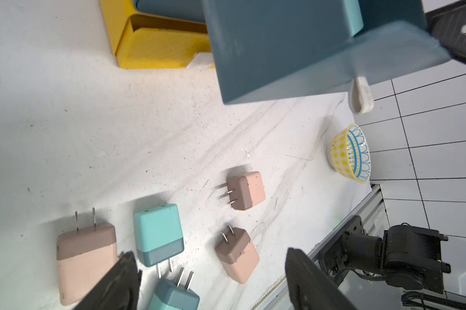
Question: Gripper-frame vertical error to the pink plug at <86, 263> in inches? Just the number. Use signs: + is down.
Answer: 2.8

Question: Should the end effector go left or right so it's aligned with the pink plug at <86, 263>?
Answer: left

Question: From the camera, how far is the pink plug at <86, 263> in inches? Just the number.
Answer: 6.6

